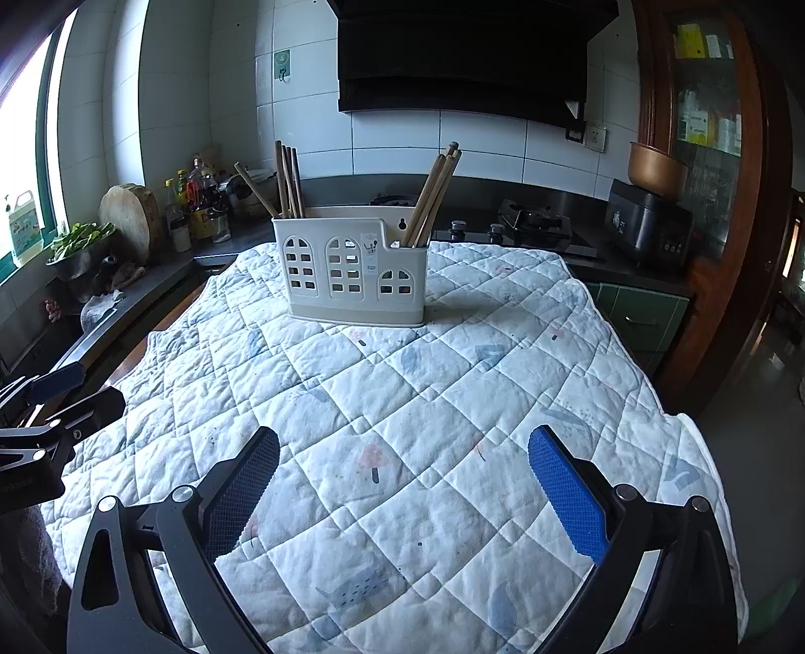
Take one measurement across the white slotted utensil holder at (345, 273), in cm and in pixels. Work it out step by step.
Actual size ≈ 15.5 cm
Edges: (347, 324), (350, 206)
Apparent size = sqrt((350 - 347)^2 + (324 - 206)^2) = 118 px
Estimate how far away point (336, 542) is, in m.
0.182
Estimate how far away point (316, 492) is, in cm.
21.5
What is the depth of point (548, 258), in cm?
60.1
